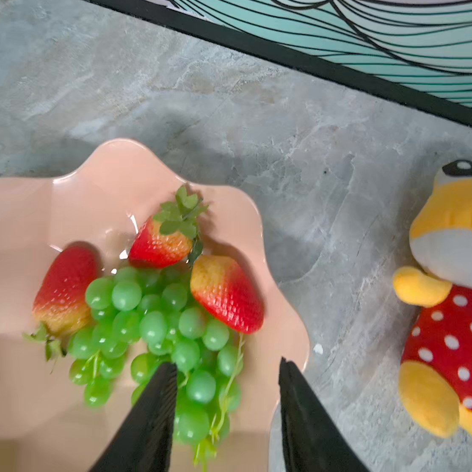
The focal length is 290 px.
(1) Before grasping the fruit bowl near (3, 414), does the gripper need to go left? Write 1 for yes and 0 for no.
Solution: 1
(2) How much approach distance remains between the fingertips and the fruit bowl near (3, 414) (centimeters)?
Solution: 5.5
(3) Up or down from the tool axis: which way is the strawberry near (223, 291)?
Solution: down
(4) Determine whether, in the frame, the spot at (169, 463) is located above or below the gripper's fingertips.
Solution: below
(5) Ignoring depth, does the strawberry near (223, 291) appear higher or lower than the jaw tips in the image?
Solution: higher
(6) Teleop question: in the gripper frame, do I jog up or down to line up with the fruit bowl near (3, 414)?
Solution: down
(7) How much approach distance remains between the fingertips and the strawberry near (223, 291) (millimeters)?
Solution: 85
